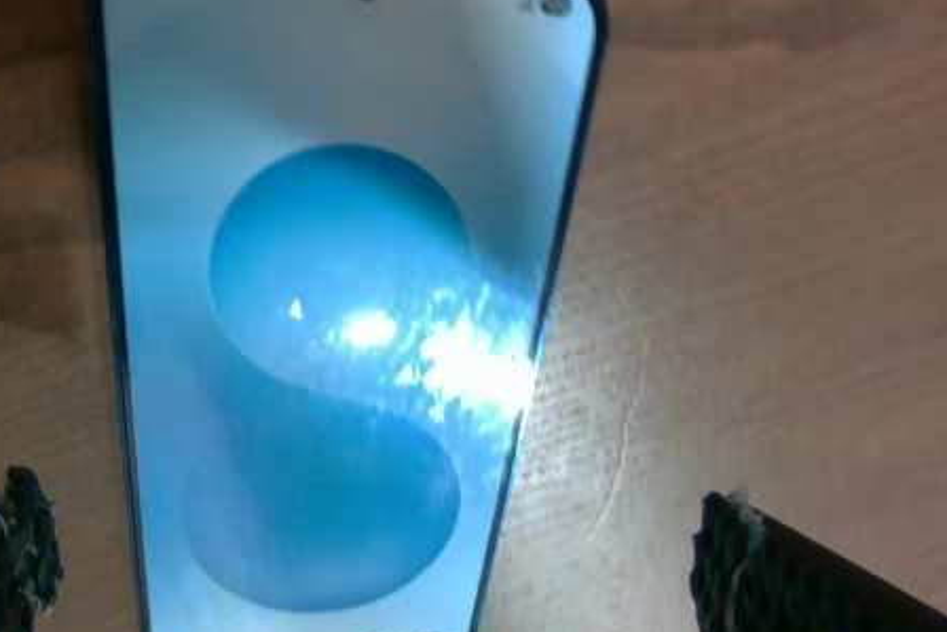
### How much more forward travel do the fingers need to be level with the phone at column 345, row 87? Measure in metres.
0.034 metres from the fingertips.

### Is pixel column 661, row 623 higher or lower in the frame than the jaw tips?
In the frame, pixel column 661, row 623 appears lower than the jaw tips.

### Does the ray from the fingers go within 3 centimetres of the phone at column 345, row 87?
No

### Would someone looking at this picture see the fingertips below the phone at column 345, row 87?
Yes.

